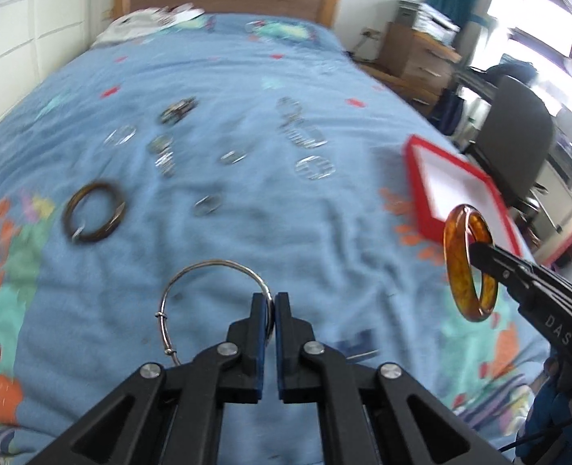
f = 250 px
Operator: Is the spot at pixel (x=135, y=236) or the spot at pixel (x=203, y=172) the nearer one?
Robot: spot at pixel (x=135, y=236)
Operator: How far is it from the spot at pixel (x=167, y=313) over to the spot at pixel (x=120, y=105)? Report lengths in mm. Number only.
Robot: 373
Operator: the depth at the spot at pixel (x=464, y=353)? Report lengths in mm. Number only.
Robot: 191
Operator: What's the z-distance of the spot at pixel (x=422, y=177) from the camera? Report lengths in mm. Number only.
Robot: 295
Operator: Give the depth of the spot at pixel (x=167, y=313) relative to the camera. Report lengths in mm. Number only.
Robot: 169
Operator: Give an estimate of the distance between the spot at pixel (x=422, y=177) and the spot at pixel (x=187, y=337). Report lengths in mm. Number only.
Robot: 326
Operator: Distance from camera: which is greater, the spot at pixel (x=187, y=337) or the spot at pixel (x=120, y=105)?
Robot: spot at pixel (x=120, y=105)
